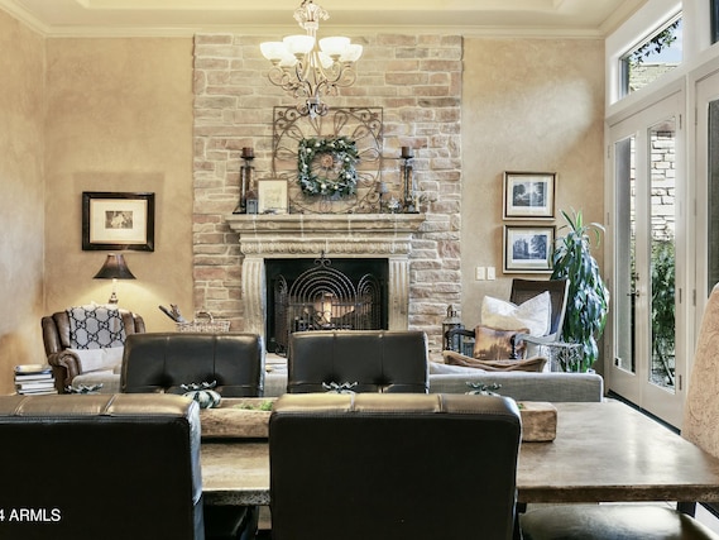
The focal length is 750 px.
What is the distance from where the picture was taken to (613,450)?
74.9 inches

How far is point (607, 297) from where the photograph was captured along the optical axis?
6.07 meters

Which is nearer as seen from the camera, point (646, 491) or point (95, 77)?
point (646, 491)

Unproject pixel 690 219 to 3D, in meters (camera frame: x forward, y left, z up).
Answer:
(4.84, -2.17, 0.33)

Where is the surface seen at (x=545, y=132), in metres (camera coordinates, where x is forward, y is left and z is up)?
(6.71, -1.68, 1.24)

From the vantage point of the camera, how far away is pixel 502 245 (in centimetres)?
671

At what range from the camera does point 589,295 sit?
5981 millimetres

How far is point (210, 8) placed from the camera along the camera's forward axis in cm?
629

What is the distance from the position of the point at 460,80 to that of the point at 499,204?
1.16 m

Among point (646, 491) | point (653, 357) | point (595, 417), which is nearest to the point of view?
point (646, 491)

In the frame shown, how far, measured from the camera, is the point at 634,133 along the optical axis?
595cm

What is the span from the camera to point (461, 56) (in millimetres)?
6679

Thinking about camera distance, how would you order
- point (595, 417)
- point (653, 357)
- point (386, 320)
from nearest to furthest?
point (595, 417) → point (653, 357) → point (386, 320)

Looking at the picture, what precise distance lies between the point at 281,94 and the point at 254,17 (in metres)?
0.68

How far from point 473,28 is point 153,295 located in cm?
373

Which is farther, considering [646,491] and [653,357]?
[653,357]

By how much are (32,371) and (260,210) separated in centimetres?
266

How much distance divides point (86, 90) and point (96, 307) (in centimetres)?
214

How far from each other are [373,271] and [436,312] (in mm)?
681

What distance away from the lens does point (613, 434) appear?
2.09 metres

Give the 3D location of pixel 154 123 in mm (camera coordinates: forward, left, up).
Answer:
(6717, 1831, 1311)

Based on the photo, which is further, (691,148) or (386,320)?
(386,320)

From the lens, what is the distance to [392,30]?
6.66m
